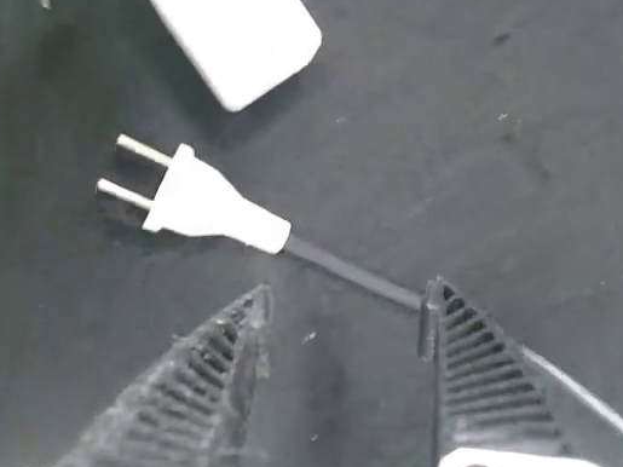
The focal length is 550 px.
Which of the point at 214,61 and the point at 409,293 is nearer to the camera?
the point at 214,61

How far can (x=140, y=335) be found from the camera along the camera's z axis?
0.518ft

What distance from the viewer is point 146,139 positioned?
15.4 cm

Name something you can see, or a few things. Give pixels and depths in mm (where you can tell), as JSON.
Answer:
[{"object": "cable", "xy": [353, 274]}, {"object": "plug", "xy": [202, 197], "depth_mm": 156}, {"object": "socket", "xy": [226, 16], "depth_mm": 137}]

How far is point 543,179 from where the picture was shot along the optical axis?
0.181m

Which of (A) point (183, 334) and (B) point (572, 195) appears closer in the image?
(A) point (183, 334)

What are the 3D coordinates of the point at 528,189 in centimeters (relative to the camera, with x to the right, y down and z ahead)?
(7.1, -1.5, 18.0)

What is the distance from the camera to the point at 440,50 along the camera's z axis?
0.558 ft

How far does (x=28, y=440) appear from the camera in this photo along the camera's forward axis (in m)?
0.154

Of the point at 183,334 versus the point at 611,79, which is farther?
the point at 611,79

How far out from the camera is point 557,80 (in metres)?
0.179

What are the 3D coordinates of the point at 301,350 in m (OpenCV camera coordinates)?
(-0.003, 0.036, 0.168)

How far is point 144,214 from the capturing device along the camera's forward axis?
15.5 centimetres

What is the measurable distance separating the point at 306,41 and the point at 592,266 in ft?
0.406

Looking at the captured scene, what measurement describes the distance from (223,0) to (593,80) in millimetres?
124

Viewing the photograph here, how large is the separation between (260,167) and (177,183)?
0.95 inches

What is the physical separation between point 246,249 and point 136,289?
0.107 ft

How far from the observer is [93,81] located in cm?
15.0
